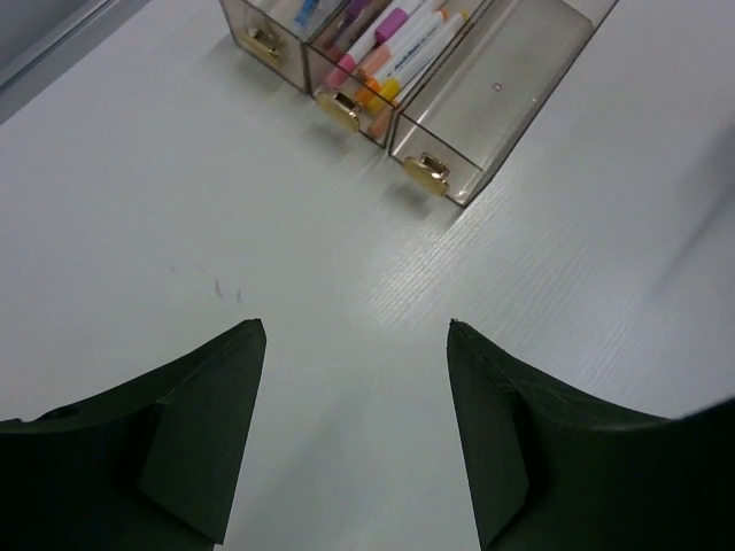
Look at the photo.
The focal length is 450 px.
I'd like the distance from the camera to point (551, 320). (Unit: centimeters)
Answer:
35 centimeters
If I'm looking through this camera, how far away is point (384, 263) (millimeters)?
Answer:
353 millimeters
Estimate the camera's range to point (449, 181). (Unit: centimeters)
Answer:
34 centimeters
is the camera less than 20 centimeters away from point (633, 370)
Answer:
no
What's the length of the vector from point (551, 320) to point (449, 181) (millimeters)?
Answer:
136 millimeters
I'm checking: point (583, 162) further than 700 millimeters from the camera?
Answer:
no
